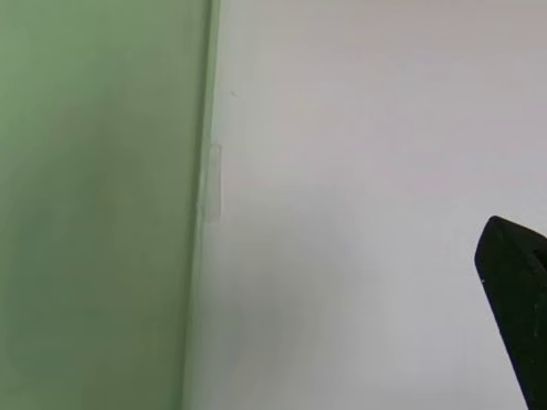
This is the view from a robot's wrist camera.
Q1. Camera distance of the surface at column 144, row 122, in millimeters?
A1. 295 millimeters

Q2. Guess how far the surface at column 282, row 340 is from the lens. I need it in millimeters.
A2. 266 millimeters

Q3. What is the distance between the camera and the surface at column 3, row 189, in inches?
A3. 11.2 inches

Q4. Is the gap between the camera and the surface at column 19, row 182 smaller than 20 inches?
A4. yep

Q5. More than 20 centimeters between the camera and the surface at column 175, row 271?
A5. yep

